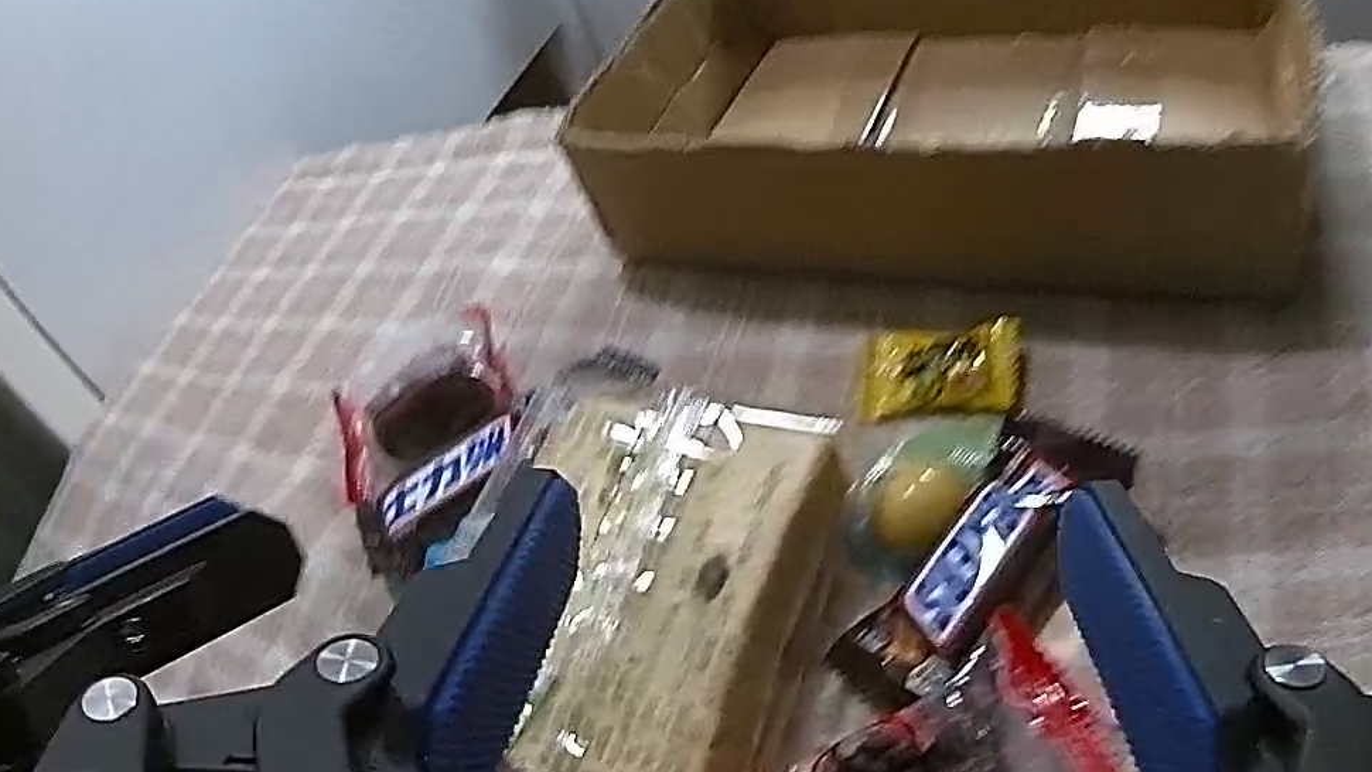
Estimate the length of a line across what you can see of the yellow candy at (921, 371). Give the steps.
Physical span ≈ 5.3 cm
Edges: (856, 375), (1027, 365)
Apparent span = sqrt((1027 - 856)^2 + (375 - 365)^2) = 171 px
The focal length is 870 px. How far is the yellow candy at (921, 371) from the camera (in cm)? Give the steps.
Distance from the camera = focal length * physical span / apparent span = 870 * 5.3 / 171 = 27.0 cm
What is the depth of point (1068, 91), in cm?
34.5
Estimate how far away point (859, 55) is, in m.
0.41
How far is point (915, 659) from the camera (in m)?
0.19
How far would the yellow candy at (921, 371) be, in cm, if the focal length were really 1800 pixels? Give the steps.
Distance from the camera = focal length * physical span / apparent span = 1800 * 5.3 / 171 = 55.8 cm
